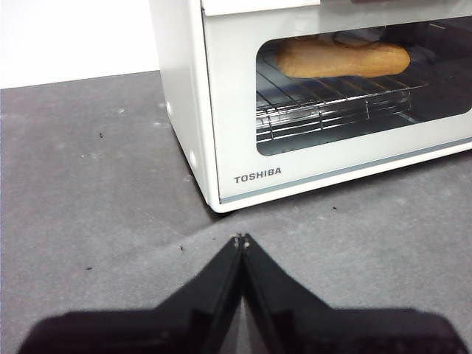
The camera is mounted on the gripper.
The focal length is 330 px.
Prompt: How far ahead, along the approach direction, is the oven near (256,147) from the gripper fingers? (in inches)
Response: ~6 in

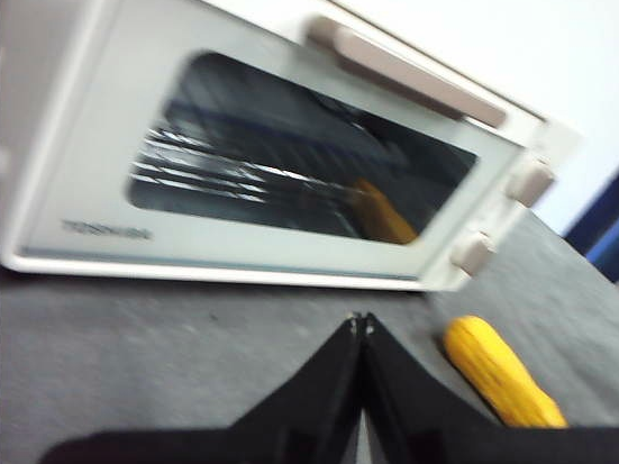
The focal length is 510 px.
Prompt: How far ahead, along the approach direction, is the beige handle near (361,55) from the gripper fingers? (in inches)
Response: ~5 in

